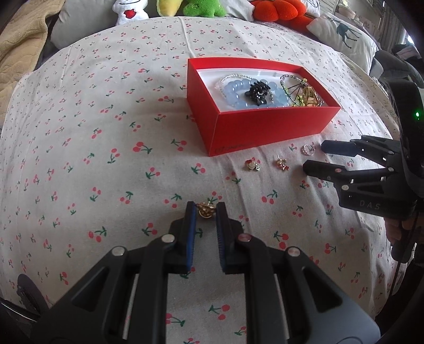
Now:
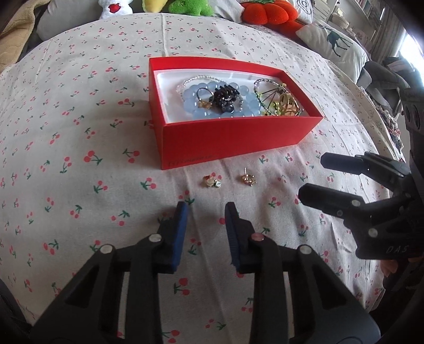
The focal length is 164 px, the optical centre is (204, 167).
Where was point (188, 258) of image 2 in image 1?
hidden
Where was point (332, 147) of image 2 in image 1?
[351, 136]
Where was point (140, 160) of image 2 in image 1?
[188, 148]
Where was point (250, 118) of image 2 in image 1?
[281, 108]
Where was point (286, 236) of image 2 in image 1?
[317, 213]
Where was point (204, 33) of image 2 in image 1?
[224, 34]
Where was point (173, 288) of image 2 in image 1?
hidden
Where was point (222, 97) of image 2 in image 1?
[257, 92]
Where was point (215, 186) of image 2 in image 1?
[255, 169]
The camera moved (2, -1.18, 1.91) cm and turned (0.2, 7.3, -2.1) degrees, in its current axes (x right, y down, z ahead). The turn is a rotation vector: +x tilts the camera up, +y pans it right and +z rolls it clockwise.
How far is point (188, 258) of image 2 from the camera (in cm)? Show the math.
Same point in image 1: hidden, so can't triangulate
Estimated depth ~ 10.4 cm
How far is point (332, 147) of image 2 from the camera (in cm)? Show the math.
Same point in image 1: (351, 136)
Lens distortion: too large to triangulate
Estimated depth ~ 20.5 cm
